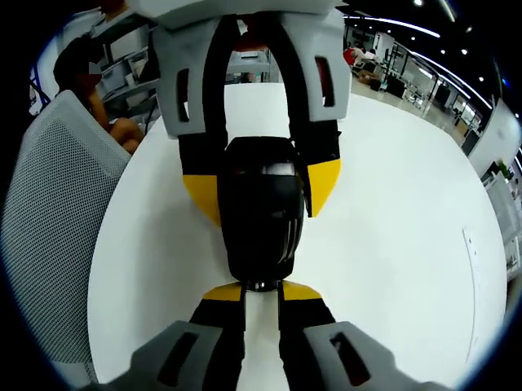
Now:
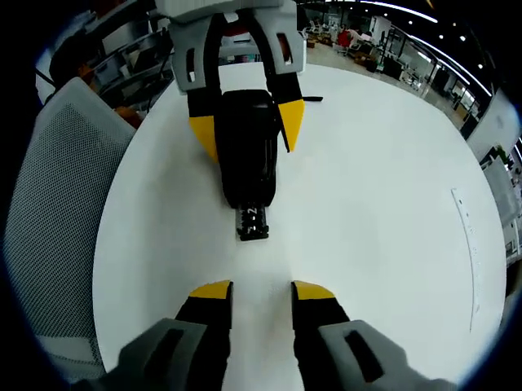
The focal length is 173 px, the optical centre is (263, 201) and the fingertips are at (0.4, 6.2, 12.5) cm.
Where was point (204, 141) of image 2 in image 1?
[203, 206]
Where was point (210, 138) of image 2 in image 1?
[212, 205]
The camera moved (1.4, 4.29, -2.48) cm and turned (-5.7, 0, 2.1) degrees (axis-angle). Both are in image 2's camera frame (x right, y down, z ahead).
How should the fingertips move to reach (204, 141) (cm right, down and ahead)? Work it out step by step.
In image 1: (203, 206)
Lens distortion: too large to triangulate
Estimated depth ≈ 13.2 cm
Right of the camera ≈ -4.9 cm
Down from the camera ≈ -5.1 cm
Offset = (right, down, depth) − fingertips = (-4.9, -5.1, 13.2) − (0.4, 6.2, 12.5) = (-5.3, -11.3, 0.7) cm
If I closed now, would that point be between the fingertips? no
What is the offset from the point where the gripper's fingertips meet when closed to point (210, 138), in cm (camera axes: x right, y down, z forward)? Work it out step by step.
In image 1: (212, 205)
Lens distortion: too large to triangulate
Estimated depth ≈ 13.1 cm
Right of the camera ≈ -4.3 cm
Down from the camera ≈ -5.2 cm
Offset = (right, down, depth) − fingertips = (-4.3, -5.2, 13.1) − (0.4, 6.2, 12.5) = (-4.7, -11.4, 0.6) cm
If I closed now, would that point be between the fingertips? no
